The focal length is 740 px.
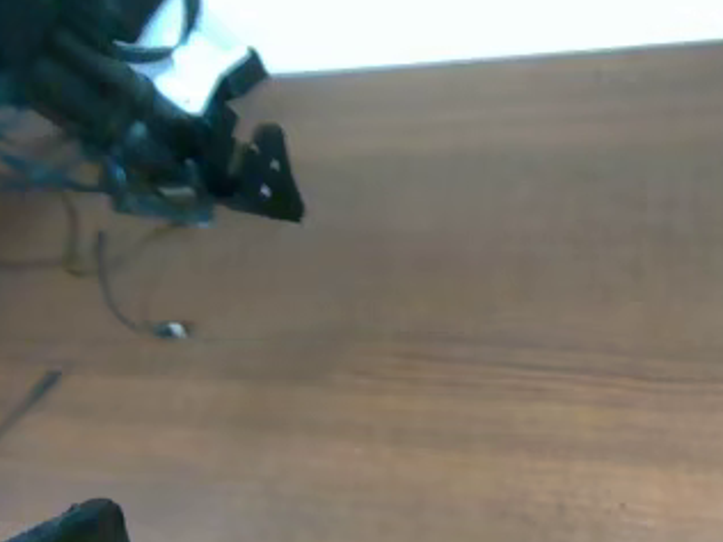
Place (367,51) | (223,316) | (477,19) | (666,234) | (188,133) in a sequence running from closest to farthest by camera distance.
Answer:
(188,133) → (666,234) → (223,316) → (477,19) → (367,51)

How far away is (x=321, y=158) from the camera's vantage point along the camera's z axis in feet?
2.797

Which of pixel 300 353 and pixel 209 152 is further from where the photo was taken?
pixel 300 353

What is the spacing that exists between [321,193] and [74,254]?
0.965ft

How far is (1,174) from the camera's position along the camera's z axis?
1048 mm

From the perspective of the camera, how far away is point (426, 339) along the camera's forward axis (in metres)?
0.662

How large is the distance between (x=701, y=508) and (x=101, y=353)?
1.915ft

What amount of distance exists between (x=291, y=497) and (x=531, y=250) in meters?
0.300

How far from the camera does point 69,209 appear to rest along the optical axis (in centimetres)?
95.5

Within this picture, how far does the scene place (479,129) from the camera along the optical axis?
31.31 inches

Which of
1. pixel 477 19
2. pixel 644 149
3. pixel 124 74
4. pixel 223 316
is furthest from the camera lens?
pixel 477 19

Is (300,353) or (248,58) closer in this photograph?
(248,58)

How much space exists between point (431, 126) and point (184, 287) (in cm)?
31.1

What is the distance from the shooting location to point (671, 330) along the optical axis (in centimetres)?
57.9

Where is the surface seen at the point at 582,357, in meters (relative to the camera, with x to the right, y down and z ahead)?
(0.184, 0.072, 0.596)

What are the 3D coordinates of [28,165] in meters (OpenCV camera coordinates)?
(-0.417, -0.135, 1.037)

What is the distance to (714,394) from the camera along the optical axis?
21.07 inches

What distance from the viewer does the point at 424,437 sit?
1.994 ft

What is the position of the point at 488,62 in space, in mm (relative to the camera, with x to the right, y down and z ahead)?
(149, -243, 854)

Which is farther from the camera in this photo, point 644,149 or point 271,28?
point 271,28

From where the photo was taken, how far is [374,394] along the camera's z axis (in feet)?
2.134

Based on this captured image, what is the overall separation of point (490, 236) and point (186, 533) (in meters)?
0.368

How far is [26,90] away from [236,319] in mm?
349
